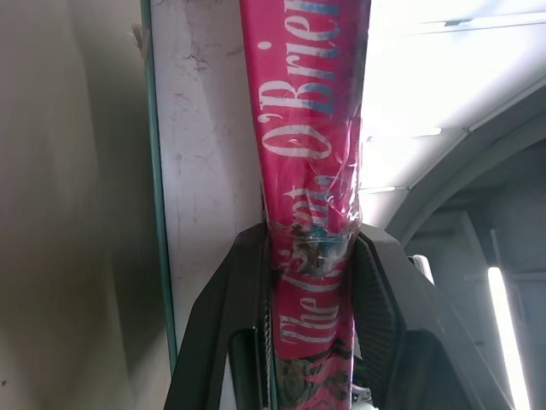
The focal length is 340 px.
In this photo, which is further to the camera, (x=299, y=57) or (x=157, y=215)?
(x=157, y=215)

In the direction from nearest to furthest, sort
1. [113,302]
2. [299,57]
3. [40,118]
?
1. [299,57]
2. [40,118]
3. [113,302]

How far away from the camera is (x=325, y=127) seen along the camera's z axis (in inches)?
2.84

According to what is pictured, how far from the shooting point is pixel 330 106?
7.1cm

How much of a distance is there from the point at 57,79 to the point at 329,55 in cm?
8.2

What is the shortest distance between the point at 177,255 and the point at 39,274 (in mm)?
34

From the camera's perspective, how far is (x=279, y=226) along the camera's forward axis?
8.1 cm

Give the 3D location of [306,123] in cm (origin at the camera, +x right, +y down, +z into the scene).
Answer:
(0.8, -1.8, 7.2)

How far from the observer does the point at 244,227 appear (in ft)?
0.311

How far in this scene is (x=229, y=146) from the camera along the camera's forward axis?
0.092 meters

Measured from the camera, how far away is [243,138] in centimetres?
9.2

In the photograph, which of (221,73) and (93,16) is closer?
(221,73)

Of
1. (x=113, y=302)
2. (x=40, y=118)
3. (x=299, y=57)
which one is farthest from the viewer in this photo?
(x=113, y=302)

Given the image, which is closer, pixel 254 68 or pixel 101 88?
pixel 254 68

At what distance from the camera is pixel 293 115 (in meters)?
0.072

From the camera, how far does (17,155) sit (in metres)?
0.079

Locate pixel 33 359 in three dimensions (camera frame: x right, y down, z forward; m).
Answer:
(-0.056, 0.036, 0.078)

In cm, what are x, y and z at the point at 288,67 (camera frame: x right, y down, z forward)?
(0.4, -2.9, 6.9)

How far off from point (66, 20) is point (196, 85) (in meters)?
0.055

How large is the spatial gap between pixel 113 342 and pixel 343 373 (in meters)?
0.078

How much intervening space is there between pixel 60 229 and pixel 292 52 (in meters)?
0.078

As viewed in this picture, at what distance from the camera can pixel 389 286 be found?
65 mm

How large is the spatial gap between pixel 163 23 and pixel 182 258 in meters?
0.065
